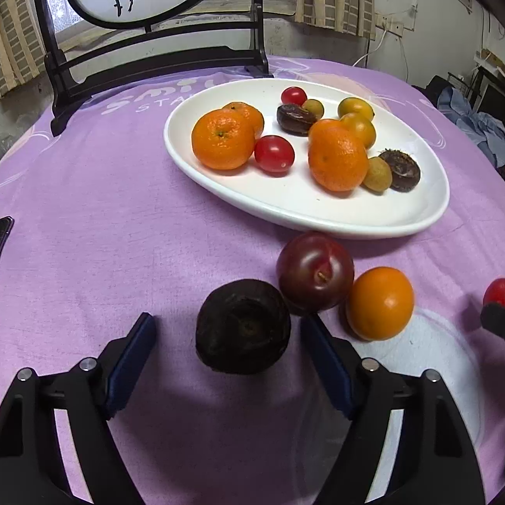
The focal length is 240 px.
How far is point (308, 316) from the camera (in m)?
0.107
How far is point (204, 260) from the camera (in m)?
0.140
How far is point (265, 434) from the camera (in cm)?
8.9
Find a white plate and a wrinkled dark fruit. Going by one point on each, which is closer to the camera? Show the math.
White plate: at (293, 200), depth ≈ 15.3 cm
Wrinkled dark fruit: at (243, 319), depth ≈ 10.0 cm
Compare the depths: 10.0 < 15.3
Closer to the camera: wrinkled dark fruit
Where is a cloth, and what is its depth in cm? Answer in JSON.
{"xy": [115, 235], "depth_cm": 15.2}
